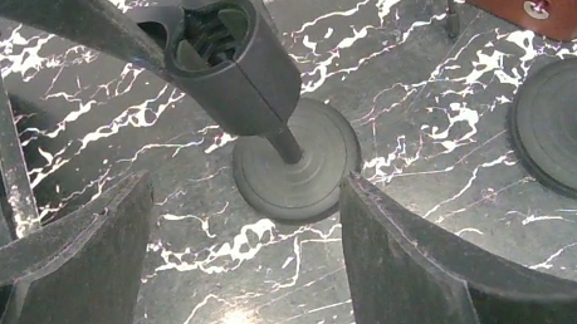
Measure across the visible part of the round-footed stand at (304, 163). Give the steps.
Physical span ≈ 10.8 cm
Edge pixels: (248, 200), (353, 132)
Span in the image = √((353 - 248)² + (200 - 132)²) = 125 px
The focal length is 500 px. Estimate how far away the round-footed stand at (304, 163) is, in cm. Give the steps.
Depth = focal length × physical span / span in the image = 500 × 10.8 / 125 = 43.2 cm
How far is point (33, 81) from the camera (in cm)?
52.6
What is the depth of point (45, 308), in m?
0.072
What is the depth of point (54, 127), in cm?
50.0
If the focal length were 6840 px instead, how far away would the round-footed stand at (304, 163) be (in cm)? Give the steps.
Depth = focal length × physical span / span in the image = 6840 × 10.8 / 125 = 591.0 cm
